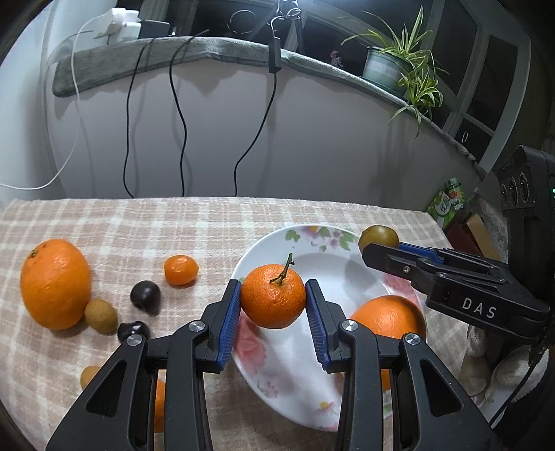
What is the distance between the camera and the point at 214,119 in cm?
33.5

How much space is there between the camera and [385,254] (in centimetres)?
13.7

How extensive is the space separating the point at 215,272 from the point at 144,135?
31.4cm

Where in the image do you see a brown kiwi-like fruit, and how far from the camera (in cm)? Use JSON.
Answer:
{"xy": [101, 316], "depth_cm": 10.4}

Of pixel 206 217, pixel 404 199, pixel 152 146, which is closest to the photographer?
pixel 206 217

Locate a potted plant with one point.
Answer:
(399,66)

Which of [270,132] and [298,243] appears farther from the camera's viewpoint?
[270,132]

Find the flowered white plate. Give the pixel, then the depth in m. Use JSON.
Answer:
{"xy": [333, 264], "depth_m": 0.199}

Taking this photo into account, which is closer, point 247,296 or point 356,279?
point 247,296

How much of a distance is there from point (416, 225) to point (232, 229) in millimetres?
332

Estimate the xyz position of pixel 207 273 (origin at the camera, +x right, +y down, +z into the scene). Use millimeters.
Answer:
(-57, 37, 176)

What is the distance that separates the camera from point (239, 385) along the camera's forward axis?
11.8 centimetres

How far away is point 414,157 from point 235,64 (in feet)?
1.755

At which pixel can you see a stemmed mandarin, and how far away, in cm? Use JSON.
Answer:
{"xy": [273, 295], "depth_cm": 10.3}

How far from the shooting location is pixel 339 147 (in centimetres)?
43.7

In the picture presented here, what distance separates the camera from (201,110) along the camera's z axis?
31.5cm

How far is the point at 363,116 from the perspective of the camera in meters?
0.385

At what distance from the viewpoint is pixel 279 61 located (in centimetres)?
25.2

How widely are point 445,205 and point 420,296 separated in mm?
641

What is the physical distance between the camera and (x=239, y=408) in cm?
10.6

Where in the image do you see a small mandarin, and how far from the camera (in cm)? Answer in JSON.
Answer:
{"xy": [181, 270], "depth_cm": 15.2}

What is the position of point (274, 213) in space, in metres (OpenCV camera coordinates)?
(0.001, -0.020, 0.254)
